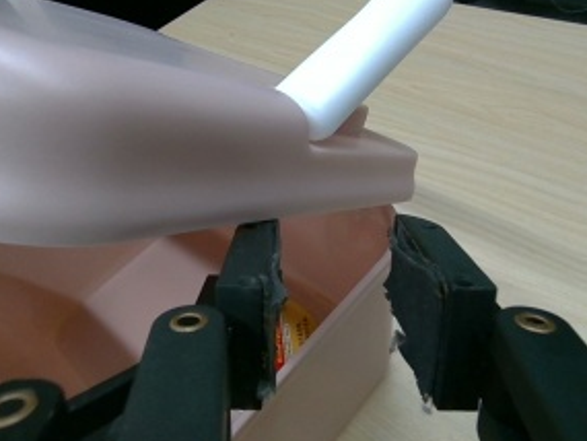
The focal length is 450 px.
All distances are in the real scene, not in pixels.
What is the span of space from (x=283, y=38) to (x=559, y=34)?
0.30m

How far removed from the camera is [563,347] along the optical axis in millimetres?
63

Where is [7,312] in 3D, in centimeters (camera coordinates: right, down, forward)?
(-17.6, 5.6, 27.5)

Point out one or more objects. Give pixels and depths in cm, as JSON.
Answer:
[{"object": "lid", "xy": [87, 130], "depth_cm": 6.5}]

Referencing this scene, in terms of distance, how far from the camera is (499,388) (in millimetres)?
70

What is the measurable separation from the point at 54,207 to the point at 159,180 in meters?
0.02

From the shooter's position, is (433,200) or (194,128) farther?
(433,200)

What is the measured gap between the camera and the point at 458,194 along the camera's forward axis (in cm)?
34.4

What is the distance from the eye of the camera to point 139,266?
0.34m

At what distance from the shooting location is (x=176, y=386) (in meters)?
0.06

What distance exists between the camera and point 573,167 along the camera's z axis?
1.119ft

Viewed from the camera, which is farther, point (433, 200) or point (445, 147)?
point (445, 147)

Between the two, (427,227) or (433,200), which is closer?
(427,227)

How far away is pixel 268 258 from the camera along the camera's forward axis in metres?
0.08

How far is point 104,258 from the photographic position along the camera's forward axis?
1.088ft

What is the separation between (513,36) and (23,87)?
0.52 m

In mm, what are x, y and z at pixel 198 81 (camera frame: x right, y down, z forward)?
(-16, -24, 77)

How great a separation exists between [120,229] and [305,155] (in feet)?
0.14
